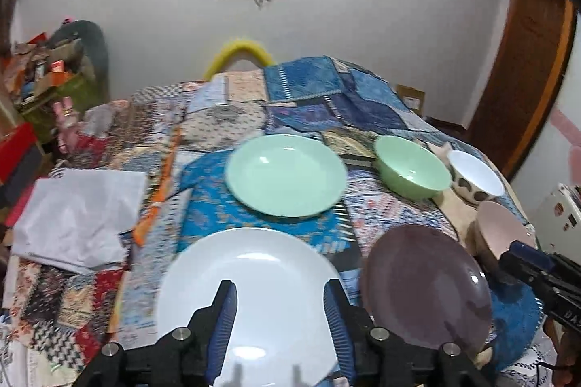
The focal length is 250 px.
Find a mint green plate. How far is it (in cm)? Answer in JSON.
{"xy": [282, 175], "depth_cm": 37.2}
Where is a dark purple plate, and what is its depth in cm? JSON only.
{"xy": [423, 288], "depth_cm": 24.7}
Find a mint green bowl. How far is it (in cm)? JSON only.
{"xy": [410, 170], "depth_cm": 39.7}
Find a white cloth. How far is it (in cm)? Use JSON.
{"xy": [75, 215], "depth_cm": 45.5}
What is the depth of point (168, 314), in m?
0.209
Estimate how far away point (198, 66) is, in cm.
124.9
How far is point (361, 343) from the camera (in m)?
0.070
